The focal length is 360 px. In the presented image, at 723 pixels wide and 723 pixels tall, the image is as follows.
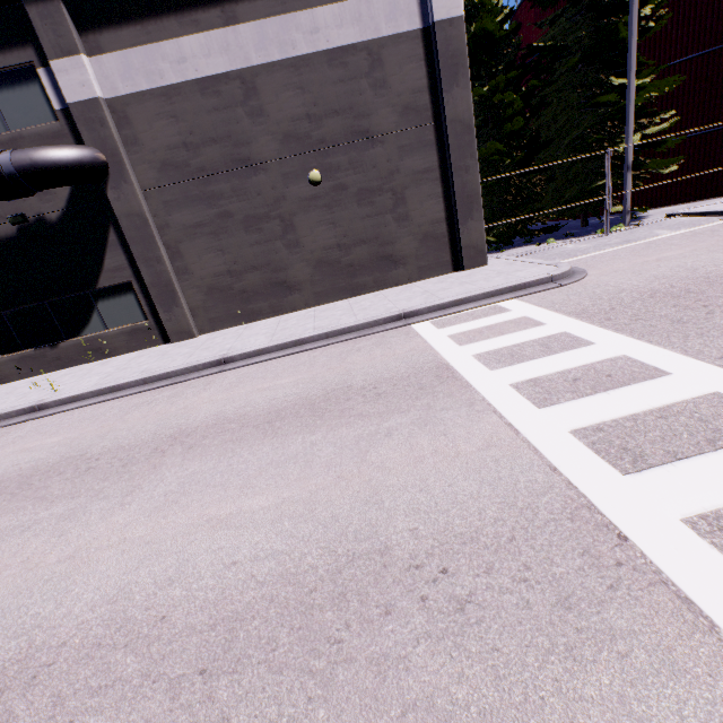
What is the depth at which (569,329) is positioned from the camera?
695 centimetres

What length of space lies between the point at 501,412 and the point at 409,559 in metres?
2.50

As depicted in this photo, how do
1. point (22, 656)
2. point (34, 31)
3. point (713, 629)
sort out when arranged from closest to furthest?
point (713, 629), point (22, 656), point (34, 31)

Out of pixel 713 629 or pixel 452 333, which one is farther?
pixel 452 333

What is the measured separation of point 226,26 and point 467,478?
1374 centimetres

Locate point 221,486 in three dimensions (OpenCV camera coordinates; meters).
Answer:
(-1.83, 1.64, 4.75)

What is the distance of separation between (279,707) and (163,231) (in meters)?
13.2

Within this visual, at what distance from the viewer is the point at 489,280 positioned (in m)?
11.1

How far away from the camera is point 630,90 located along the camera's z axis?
42.8 ft

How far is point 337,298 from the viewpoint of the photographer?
1345cm

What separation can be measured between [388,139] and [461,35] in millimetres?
3509

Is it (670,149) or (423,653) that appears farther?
(670,149)

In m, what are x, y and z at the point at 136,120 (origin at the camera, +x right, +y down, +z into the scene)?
(-6.83, -7.31, 10.96)

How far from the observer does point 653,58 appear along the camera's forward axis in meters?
16.5

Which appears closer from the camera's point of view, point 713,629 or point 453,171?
point 713,629

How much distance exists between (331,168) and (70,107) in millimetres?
7662

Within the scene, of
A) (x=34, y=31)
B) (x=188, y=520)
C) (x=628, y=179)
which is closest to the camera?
(x=188, y=520)

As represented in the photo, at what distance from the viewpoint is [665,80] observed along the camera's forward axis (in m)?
14.0

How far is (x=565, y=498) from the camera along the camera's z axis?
132 inches

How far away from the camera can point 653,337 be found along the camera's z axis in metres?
5.90

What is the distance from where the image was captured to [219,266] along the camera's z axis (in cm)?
1260

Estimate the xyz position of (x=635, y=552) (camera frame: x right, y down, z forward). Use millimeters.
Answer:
(2087, 1459, 2754)

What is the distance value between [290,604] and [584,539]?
247 centimetres
